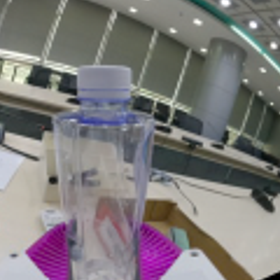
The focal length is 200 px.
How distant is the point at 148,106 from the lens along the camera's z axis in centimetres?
547.0

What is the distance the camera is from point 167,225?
526 millimetres

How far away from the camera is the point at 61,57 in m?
4.56

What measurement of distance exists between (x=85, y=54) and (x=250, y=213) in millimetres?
5084

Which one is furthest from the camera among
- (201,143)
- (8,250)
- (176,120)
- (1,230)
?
(176,120)

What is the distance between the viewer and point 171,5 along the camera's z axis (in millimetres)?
3446

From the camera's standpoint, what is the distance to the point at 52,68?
13.929ft

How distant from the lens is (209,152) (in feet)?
7.43

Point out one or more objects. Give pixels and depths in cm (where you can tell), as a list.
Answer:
- clear plastic water bottle (103,188)
- brown strip (220,257): 37.1 cm

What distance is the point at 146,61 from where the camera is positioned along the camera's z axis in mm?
5547

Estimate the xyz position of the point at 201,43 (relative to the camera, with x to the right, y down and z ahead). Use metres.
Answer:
(1.821, -2.654, 5.038)

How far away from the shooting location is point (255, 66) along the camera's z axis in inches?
186.40

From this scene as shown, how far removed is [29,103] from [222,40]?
4.50 m

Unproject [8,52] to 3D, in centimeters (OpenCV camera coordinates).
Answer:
(-310.8, -220.0, 386.9)

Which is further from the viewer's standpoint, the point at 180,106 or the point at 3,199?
the point at 180,106

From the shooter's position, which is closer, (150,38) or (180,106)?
(150,38)

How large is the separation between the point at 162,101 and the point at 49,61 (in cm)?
346.0

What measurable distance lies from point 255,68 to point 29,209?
620.3 centimetres
